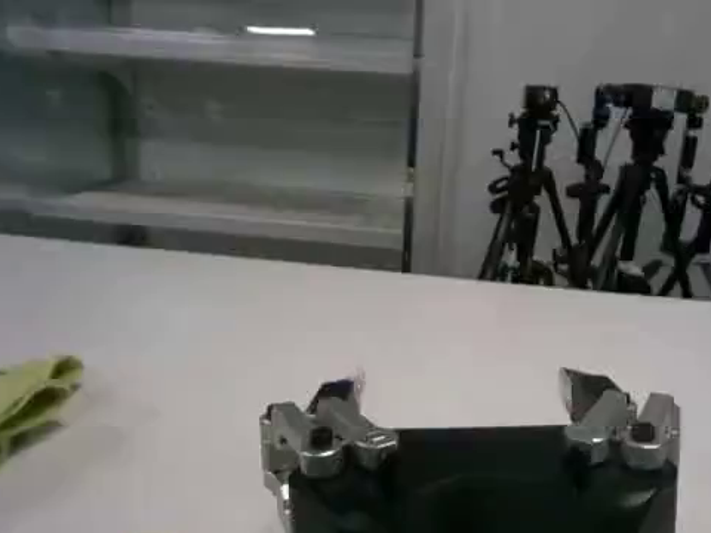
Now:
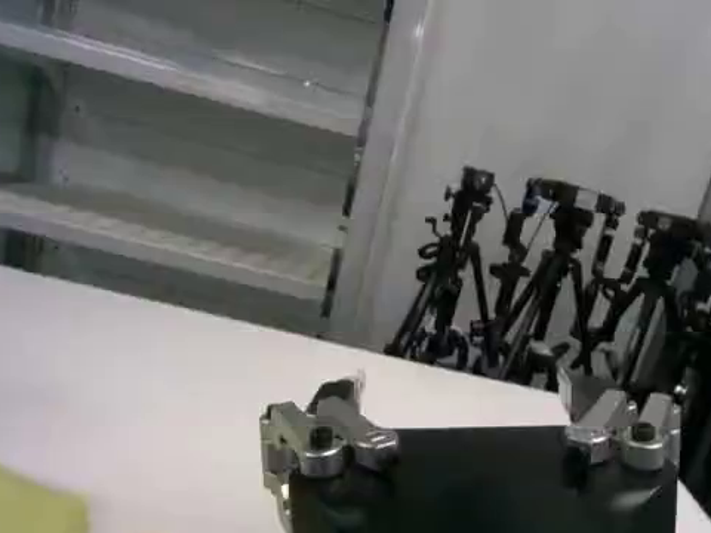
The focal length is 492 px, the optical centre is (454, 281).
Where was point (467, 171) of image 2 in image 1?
[529, 90]
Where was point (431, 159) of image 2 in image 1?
[489, 91]
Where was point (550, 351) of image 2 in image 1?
[641, 271]
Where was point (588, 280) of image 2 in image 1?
[675, 190]
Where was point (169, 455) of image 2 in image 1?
[282, 384]
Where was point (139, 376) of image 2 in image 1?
[245, 322]
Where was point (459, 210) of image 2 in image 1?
[526, 135]
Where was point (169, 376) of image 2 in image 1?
[271, 320]
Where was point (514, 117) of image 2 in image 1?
[571, 28]
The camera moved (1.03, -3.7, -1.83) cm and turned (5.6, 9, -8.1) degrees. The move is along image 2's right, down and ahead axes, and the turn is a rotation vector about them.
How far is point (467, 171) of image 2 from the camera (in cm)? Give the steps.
In image 1: (529, 90)
Lens distortion: small
Without the rotation = (529, 90) rotated by (-5.6, -9, 8.1) degrees = (472, 152)
Disparity in y = 152 - 171 = -19 px
Pixels from centre = 152 - 281 = -129 px
Depth = (focal length · move down - pixels from centre · move ahead) / disparity = (492 · (-3.7) - (-129) · (-1.83)) / (-19) = (-1820.4 - 236.07) / (-19) = -2056.47 / (-19) = 108.2 cm
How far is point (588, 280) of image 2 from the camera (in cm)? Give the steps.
In image 1: (675, 190)
Lens distortion: small
Without the rotation = (675, 190) rotated by (-5.6, -9, 8.1) degrees = (593, 267)
Disparity in y = 267 - 280 = -13 px
Pixels from centre = 267 - 281 = -14 px
Depth = (focal length · move down - pixels from centre · move ahead) / disparity = (492 · (-3.7) - (-14) · (-1.83)) / (-13) = (-1820.4 - 25.62) / (-13) = -1846.02 / (-13) = 142.0 cm
